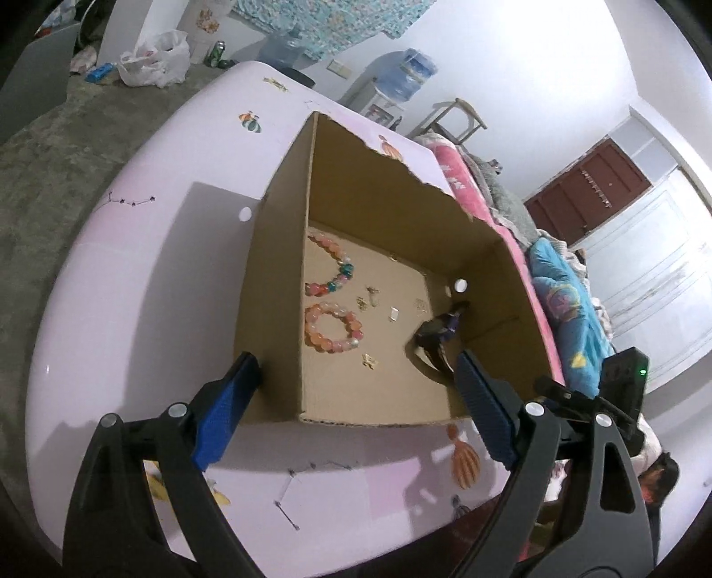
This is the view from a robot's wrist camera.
Q1. Out of the spot at pixel x=212, y=128 and the spot at pixel x=519, y=164, which is closer in?
A1. spot at pixel x=212, y=128

Q2. the spot at pixel x=391, y=178 further than 0.37 m from cam
Return a boolean.
A2. False

Q3. How far does the camera sit from the spot at pixel x=382, y=79 in metres? Just the number.
A3. 1.47

Q4. In this picture, how far from the camera is the spot at pixel x=544, y=125 in metres? Just the number.
A4. 1.85

Q5. How far is the spot at pixel x=528, y=185 from where the picture was taken in metres? Just the number.
A5. 2.56

Q6. Say how far the spot at pixel x=544, y=125 is from the spot at pixel x=391, y=178. Answer in metres. Just the number.
A6. 2.78

Q7. Give me the range from the camera to the spot at pixel x=477, y=86. Answer in metres. Just the number.
A7. 1.59

